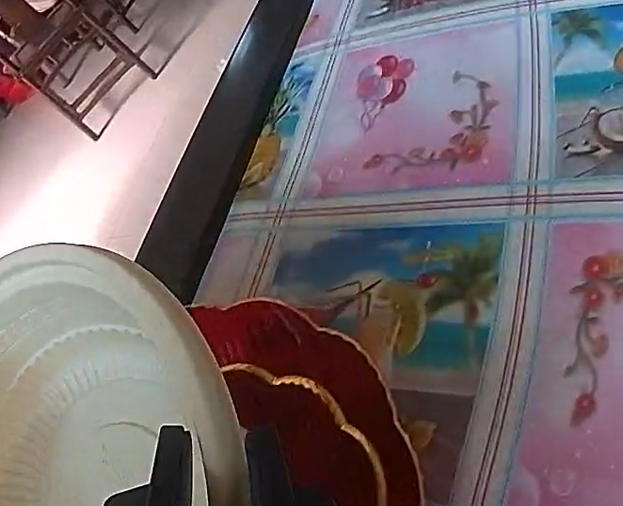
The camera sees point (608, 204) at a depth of 232 millimetres.
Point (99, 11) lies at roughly 2769 millimetres from the camera.
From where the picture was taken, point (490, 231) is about 258 millimetres away.
